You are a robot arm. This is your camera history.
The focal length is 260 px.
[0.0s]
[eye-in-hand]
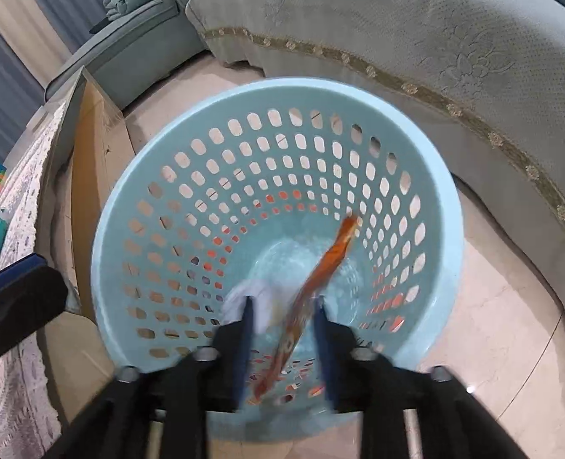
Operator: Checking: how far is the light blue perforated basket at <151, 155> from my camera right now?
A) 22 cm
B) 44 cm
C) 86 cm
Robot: A
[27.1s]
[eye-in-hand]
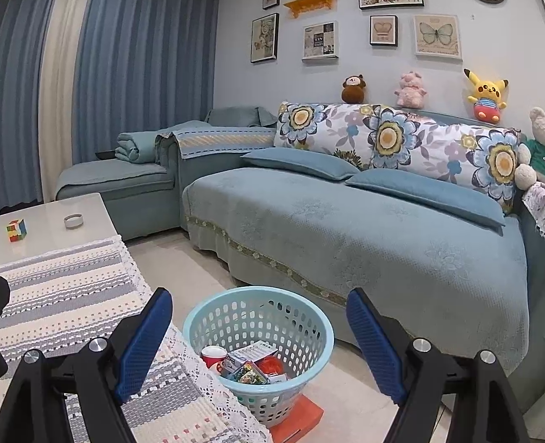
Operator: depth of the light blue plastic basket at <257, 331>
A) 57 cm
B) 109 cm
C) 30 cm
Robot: A
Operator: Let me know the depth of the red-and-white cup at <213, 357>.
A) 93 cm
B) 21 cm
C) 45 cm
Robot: C
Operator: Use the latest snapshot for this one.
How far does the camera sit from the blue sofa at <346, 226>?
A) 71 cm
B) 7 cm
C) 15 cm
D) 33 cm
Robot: A
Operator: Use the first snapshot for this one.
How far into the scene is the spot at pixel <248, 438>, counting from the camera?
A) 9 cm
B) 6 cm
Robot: A
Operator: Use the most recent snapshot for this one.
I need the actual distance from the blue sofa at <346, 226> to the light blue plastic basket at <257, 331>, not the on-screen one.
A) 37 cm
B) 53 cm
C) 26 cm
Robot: A
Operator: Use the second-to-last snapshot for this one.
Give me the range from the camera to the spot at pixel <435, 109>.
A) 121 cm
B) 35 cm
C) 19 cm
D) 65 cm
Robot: B
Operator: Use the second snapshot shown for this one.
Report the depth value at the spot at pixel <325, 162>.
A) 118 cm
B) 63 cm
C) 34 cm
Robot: A
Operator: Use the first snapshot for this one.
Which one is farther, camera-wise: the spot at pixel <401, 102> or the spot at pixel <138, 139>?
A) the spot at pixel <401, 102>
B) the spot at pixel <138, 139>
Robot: B
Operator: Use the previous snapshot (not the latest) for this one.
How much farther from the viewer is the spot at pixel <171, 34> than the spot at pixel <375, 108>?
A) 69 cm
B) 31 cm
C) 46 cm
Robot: A
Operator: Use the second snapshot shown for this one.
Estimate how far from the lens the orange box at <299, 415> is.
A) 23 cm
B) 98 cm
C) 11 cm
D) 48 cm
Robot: D
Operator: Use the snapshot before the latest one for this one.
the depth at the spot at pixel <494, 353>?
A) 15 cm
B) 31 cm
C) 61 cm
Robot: B
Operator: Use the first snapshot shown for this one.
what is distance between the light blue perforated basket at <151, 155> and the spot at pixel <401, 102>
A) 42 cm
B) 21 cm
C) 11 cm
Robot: A
